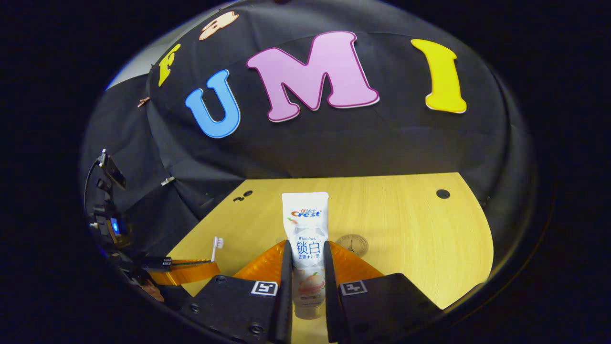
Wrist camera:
- From this vantage point, how far off is the point at (253, 80)? Tell me briefly.
- The scene depth at the point at (253, 80) is 39.9cm.
- The point at (284, 158) to the point at (333, 169), how far? Answer in a sentence.
- The point at (333, 169) lies at a distance from the point at (284, 158) of about 21.1cm.
- Who's closer to the camera, the point at (207, 250) or the point at (336, 245)? Answer in a sentence.
- Between the point at (207, 250) and the point at (336, 245), the one that comes first in depth is the point at (336, 245).
- Checking: how far is the point at (284, 158) from my camera right now? Answer in a sentence.
- In camera coordinates, the point at (284, 158) has a depth of 63.1cm.
